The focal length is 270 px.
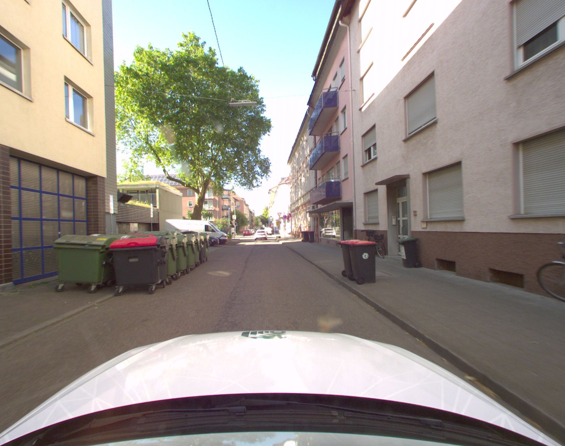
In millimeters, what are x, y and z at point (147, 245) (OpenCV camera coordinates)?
(-3421, 551, 6607)

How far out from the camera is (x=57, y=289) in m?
6.42

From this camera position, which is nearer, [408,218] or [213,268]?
[408,218]

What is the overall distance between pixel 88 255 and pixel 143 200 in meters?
30.8

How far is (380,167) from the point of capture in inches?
458

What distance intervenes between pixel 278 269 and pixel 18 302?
7377 millimetres

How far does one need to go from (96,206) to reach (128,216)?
53.2ft

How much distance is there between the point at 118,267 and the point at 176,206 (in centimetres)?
3490

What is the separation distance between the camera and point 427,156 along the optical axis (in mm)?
8518

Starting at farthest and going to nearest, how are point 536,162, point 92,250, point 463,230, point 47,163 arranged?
point 47,163
point 463,230
point 92,250
point 536,162

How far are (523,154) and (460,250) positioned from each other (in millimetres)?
2514

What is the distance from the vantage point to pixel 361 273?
7.09 meters

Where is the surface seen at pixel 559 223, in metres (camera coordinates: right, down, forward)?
(4.59, 0.01, 4.97)

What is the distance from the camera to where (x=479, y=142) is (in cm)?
661

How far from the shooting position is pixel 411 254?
888 centimetres

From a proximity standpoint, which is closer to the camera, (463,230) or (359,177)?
(463,230)

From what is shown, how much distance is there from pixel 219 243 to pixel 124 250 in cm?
2074

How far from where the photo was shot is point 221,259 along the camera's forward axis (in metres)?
14.1

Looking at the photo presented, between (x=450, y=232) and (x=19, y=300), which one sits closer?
(x=19, y=300)

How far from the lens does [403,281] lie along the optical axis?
7.07m

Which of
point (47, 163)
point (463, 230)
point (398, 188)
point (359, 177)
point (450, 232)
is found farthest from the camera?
point (359, 177)

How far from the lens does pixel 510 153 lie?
5.87m

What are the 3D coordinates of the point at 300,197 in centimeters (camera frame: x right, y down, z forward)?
(207, -320, 3465)
